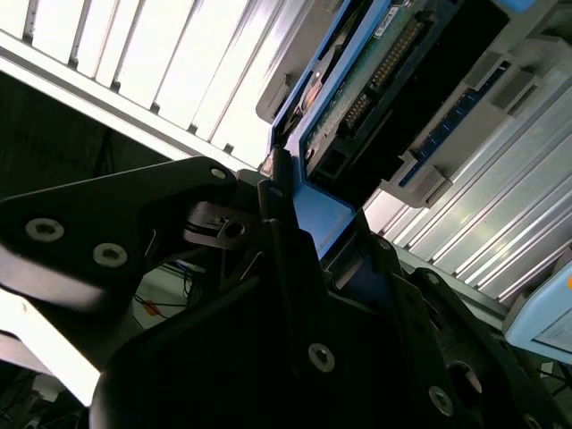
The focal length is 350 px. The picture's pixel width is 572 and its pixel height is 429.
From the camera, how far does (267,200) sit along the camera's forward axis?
10.8 centimetres

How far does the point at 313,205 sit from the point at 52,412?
87.86 inches

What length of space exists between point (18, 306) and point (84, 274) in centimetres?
1.7

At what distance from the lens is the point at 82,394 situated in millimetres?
64

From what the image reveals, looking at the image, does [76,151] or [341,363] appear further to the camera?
[76,151]

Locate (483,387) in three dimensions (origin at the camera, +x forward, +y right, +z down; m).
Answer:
(0.093, 0.053, 0.047)

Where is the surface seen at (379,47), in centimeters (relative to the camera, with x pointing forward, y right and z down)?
(12.3, 3.3, -5.8)

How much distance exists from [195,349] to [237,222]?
2.03 inches

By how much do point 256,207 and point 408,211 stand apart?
0.318m

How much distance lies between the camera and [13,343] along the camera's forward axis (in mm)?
78

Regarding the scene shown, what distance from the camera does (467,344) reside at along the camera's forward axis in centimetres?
10.1

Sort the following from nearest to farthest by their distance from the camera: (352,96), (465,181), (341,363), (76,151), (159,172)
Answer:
(341,363) → (159,172) → (352,96) → (465,181) → (76,151)

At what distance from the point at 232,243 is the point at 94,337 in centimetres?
5.0

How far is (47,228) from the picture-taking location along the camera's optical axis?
0.223ft

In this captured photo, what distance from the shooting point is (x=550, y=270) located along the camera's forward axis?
1.428 ft

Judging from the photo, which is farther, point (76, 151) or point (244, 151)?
point (76, 151)

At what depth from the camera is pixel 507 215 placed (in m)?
0.395

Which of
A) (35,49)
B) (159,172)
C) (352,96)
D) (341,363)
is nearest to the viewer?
(341,363)

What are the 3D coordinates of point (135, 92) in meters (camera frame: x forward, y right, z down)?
(0.332, -0.141, -0.113)

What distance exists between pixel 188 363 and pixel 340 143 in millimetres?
91

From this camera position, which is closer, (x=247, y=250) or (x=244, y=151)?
(x=247, y=250)

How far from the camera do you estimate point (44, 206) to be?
0.072 m

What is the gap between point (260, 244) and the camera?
9.5cm
